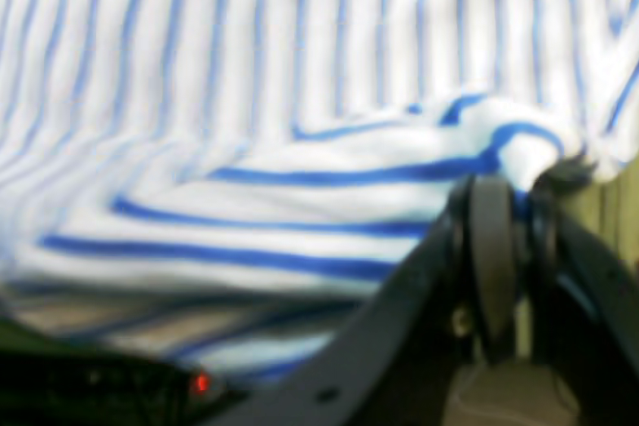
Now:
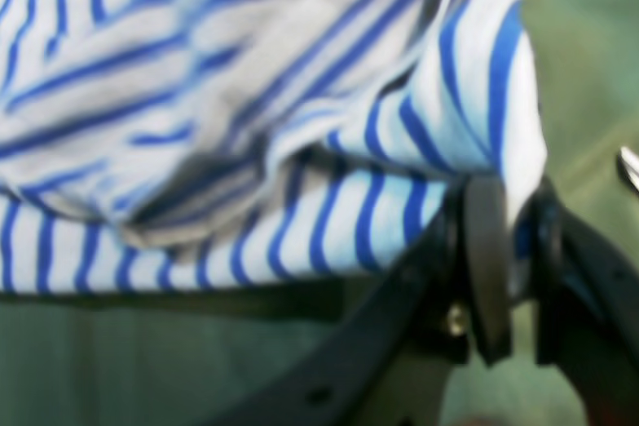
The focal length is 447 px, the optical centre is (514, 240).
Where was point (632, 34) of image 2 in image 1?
out of view
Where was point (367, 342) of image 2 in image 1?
on the gripper
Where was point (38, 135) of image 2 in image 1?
out of view
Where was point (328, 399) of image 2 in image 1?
on the gripper
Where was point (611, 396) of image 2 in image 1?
on the gripper
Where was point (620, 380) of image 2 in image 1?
on the gripper
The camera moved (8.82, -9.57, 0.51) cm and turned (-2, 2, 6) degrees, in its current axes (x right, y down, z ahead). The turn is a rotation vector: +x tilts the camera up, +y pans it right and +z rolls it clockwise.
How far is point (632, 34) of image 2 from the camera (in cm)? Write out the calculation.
Match in image 1: out of view, so can't triangulate
Estimated depth ≈ 21.3 cm
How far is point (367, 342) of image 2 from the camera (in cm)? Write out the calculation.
Match in image 1: it moves with the camera, so can't triangulate
Estimated depth ≈ 6.9 cm
